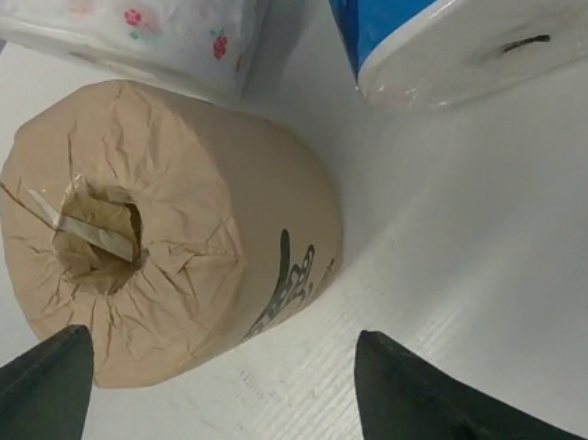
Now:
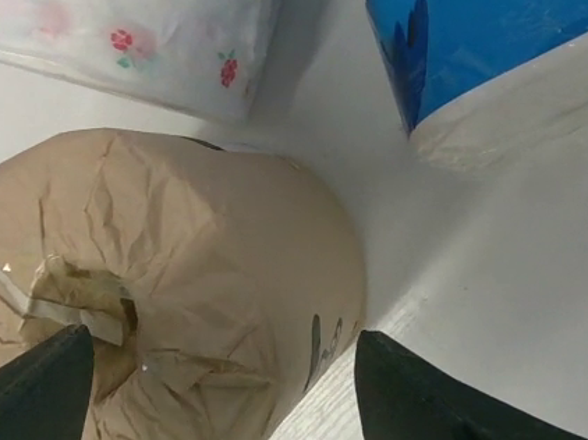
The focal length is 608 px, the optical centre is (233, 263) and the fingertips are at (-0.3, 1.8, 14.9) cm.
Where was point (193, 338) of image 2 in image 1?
[181, 231]
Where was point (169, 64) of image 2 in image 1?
[170, 37]
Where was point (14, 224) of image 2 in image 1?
[49, 156]
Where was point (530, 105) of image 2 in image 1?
[435, 49]
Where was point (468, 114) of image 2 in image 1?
[389, 57]
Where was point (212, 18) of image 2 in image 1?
[204, 2]
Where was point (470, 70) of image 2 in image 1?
[386, 22]
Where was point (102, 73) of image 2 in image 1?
[117, 43]
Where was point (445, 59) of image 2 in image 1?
[369, 15]
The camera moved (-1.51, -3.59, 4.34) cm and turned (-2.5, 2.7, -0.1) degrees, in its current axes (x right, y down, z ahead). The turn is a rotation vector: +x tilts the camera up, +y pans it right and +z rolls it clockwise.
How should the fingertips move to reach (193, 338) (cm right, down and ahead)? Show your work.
In image 1: (181, 231)
Lens distortion: small
With the camera's turn undone = (181, 231) rotated by (2.5, -2.7, 0.1) degrees = (152, 204)
Shift in y = 204 - 338 = -134 px
Pixels from centre = 204 - 263 = -59 px
Depth = (focal length * move down - pixels from centre * move ahead) / shift = (608 * (-3.59) - (-59) * 4.34) / (-134) = (-2182.72 - (-256.06)) / (-134) = -1926.66 / (-134) = 14.4 cm
Right of the camera = (x - centre x) * depth / focal length = (193 - 233) * 14.4 / 608 = -0.9 cm
Down from the camera = (y - centre y) * depth / focal length = (338 - 263) * 14.4 / 608 = 1.8 cm
From the fingertips = (right, down, depth) - fingertips = (-0.9, 1.8, 14.4) - (-0.3, 1.8, 14.9) = (-0.6, 0.0, -0.5) cm
Is that point where the fingertips would close? yes
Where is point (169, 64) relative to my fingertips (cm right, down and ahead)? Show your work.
In image 1: (170, 37)
Lens distortion: small
With the camera's turn undone = (170, 37) rotated by (2.5, -2.7, 0.1) degrees = (140, 5)
Shift in y = 5 - 64 = -59 px
Pixels from centre = 5 - 263 = -258 px
Depth = (focal length * move down - pixels from centre * move ahead) / shift = (608 * (-3.59) - (-258) * 4.34) / (-59) = (-2182.72 - (-1119.72)) / (-59) = -1063 / (-59) = 18.0 cm
Right of the camera = (x - centre x) * depth / focal length = (169 - 233) * 18.0 / 608 = -1.9 cm
Down from the camera = (y - centre y) * depth / focal length = (64 - 263) * 18.0 / 608 = -5.9 cm
From the fingertips = (right, down, depth) - fingertips = (-1.9, -5.9, 18.0) - (-0.3, 1.8, 14.9) = (-1.6, -7.7, 3.1) cm
Is that point where the fingertips would close? no
